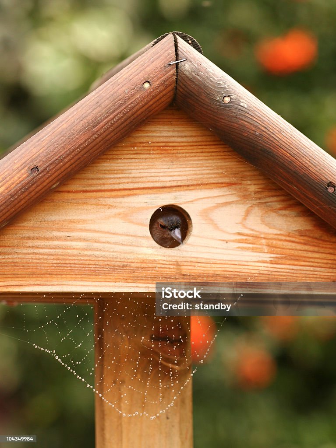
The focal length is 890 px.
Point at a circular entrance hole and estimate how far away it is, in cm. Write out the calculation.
Position in the image: (170, 225)
Edges: (165, 246), (175, 205)
Size in pixels = sqrt((175 - 165)^2 + (246 - 205)^2) = 42 px
True size: about 3.2 cm
Depth = focal length * true size / size in pixels = 890 * 3.2 / 42 = 67.8 cm
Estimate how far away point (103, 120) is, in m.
0.631
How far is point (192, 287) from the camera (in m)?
0.654
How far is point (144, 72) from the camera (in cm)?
63.7
